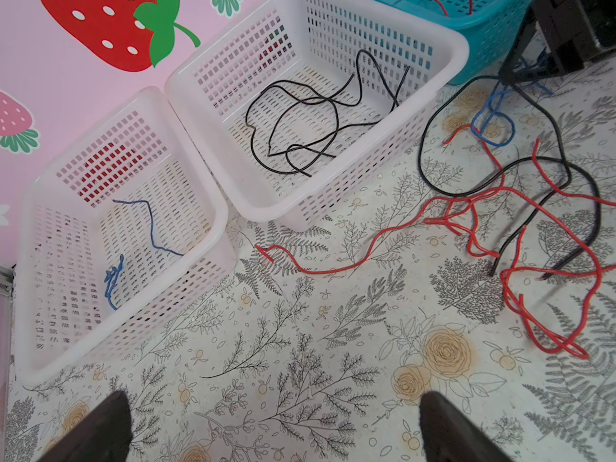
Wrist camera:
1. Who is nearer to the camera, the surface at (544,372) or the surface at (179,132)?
The surface at (544,372)
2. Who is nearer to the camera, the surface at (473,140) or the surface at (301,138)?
The surface at (473,140)
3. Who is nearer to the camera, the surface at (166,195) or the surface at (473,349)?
The surface at (473,349)
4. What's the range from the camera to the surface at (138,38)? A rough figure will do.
46 centimetres
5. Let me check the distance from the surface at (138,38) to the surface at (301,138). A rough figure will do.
29 centimetres
